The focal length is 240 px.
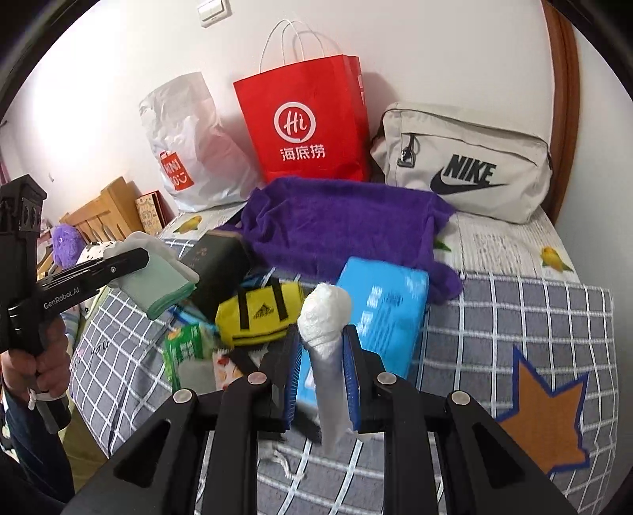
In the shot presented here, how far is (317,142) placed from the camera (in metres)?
0.415

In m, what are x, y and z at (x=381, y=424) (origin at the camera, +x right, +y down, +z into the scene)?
(0.020, 0.050, 0.066)

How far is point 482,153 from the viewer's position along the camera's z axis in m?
0.306

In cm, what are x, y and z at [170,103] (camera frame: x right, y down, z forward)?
(-29.8, -32.7, 32.8)

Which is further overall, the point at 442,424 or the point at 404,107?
the point at 404,107

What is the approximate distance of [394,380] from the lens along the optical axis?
77 mm

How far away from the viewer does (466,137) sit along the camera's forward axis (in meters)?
0.313

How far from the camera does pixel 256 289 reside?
1.064 ft

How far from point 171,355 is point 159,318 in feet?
0.395

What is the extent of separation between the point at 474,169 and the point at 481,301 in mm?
226

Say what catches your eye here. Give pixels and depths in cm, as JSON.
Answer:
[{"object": "rolled white sock", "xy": [325, 313], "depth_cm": 10.9}]

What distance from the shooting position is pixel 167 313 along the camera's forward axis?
321mm

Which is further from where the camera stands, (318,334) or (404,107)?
(404,107)

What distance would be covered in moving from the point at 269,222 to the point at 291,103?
0.228m

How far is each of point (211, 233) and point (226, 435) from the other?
34.1 centimetres

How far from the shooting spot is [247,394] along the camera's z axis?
6.9 cm

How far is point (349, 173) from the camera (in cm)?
44.7

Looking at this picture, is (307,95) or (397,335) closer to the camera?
(397,335)
